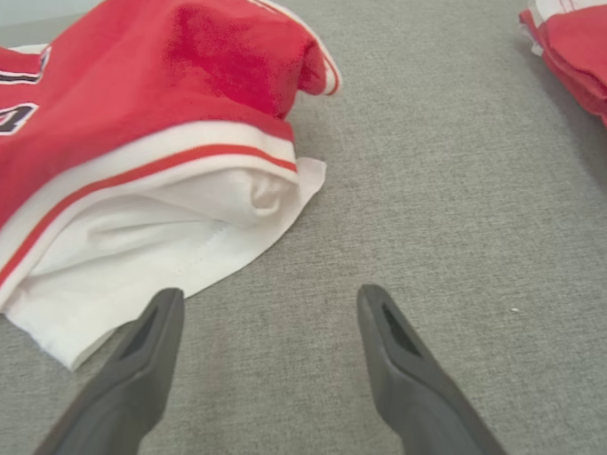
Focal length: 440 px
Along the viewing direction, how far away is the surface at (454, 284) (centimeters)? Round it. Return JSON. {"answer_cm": 16}
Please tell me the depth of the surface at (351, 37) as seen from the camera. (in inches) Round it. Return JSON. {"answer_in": 11}
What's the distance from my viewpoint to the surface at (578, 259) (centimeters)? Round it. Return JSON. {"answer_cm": 17}
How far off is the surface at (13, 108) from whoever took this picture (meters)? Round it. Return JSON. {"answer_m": 0.19}
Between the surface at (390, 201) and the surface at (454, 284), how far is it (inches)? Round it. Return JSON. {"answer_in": 2}
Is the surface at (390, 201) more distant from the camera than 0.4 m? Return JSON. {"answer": false}
